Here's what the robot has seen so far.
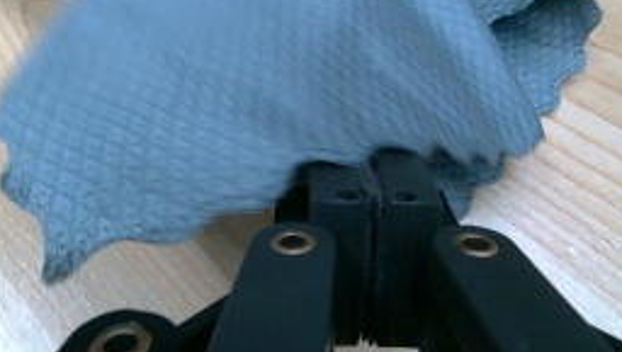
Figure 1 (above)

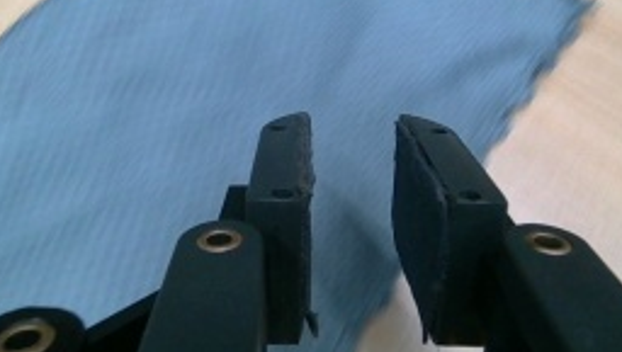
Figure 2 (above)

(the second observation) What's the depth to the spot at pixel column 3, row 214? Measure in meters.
0.125m.
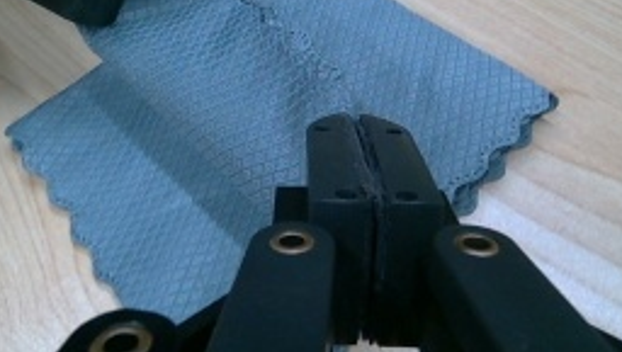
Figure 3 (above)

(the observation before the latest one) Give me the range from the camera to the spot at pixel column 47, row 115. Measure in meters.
0.137m.
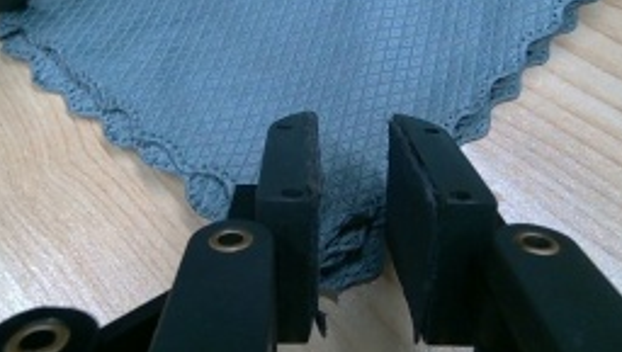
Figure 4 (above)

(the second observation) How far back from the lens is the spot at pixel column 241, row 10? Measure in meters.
0.152m.
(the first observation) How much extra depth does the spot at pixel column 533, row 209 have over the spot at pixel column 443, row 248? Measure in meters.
0.058m.
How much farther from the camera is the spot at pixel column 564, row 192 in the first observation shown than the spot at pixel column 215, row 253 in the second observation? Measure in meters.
0.061m.
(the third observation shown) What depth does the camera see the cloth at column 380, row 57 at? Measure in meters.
0.161m.
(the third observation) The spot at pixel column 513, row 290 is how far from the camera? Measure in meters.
0.062m.
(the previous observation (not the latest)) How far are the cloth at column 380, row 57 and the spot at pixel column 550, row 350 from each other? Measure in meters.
0.121m.
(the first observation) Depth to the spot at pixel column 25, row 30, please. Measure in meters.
0.146m.
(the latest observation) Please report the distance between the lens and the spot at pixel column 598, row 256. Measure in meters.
0.108m.
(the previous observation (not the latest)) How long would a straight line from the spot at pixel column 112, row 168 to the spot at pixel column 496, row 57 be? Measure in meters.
0.123m.
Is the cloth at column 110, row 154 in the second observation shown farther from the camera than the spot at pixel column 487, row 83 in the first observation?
Yes.
